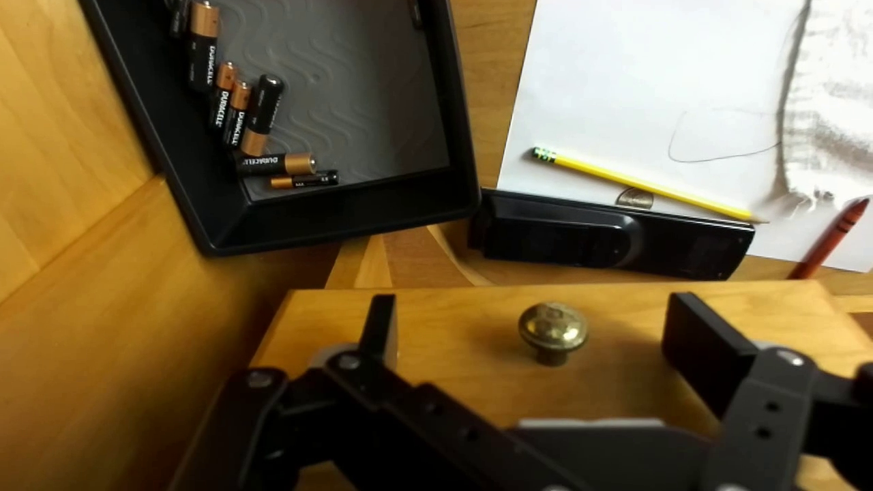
sensor-to-brass knob distance: 15.3 cm
gripper opening for the brass knob: 1.8 cm
straight-line distance the brass knob at pixel (554,327) to the wooden drawer at pixel (477,369): 2.7 cm
